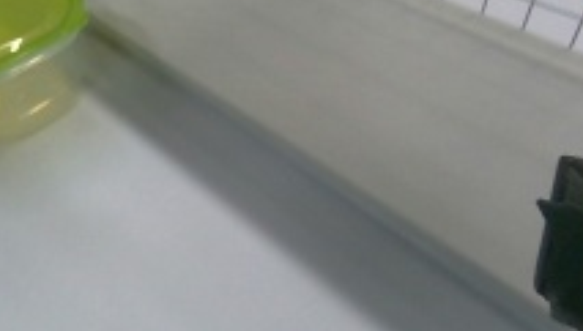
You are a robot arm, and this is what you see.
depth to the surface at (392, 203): 10.7 in
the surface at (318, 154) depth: 11.4 in
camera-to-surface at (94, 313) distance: 9.7 in
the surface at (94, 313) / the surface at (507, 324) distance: 6.6 in
